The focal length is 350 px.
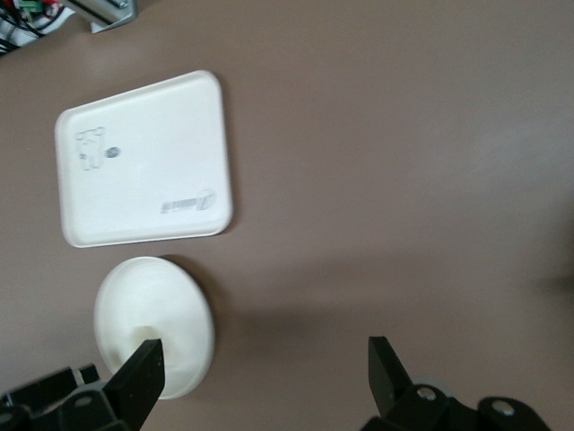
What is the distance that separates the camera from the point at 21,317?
0.61 metres

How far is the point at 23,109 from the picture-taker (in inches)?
23.24

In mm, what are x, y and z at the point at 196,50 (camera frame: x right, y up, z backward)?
(-125, 225, -467)

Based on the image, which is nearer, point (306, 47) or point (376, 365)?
point (376, 365)

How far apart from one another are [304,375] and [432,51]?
399mm

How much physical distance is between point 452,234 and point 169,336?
0.39 metres

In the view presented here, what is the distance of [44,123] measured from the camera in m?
0.57

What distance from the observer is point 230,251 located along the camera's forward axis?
0.46m

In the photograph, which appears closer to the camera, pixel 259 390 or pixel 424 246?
pixel 424 246

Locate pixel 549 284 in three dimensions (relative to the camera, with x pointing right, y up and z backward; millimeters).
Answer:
(254, -66, -335)

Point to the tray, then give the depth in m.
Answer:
(143, 162), 0.499 m

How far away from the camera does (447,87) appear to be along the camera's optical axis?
36.2 centimetres

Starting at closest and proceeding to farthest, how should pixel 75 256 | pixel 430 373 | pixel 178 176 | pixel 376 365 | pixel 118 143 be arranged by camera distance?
pixel 376 365, pixel 430 373, pixel 178 176, pixel 118 143, pixel 75 256

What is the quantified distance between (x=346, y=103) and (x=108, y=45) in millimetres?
384

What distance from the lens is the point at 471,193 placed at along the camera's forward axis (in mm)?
357

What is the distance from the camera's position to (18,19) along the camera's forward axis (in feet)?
1.92

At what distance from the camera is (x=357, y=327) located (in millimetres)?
402

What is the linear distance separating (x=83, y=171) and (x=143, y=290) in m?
0.21
